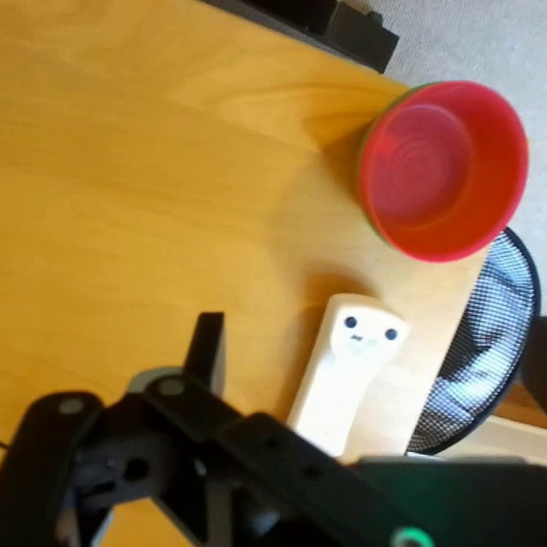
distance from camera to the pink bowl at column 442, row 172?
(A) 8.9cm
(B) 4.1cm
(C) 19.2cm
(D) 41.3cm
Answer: D
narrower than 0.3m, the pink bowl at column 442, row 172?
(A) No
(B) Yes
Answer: B
